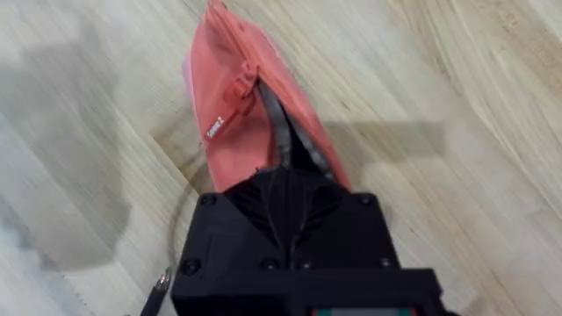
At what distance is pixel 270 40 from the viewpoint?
0.903 feet

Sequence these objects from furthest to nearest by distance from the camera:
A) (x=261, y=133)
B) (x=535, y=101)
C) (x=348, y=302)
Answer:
(x=535, y=101), (x=261, y=133), (x=348, y=302)

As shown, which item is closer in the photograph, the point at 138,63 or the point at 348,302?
the point at 348,302

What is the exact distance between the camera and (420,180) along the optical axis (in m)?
0.273

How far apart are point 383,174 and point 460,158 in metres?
0.066

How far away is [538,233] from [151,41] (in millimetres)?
369

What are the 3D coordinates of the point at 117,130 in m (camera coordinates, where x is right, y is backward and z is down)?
(-0.145, -0.279, -0.020)

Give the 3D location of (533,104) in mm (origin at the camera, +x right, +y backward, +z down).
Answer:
(210, -270, -42)

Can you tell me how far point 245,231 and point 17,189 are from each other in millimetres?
261

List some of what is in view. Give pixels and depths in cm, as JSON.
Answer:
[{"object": "bag", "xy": [234, 114], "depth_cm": 20.8}]

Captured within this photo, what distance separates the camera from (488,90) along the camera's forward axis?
0.889 ft

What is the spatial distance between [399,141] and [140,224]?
0.235 m

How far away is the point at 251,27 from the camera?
0.704ft

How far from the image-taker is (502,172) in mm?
272

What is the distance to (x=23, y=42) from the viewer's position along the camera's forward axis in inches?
11.01

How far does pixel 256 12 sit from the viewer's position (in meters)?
0.275

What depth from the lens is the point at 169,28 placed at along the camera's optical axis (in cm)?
27.7

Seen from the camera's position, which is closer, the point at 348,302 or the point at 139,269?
the point at 348,302
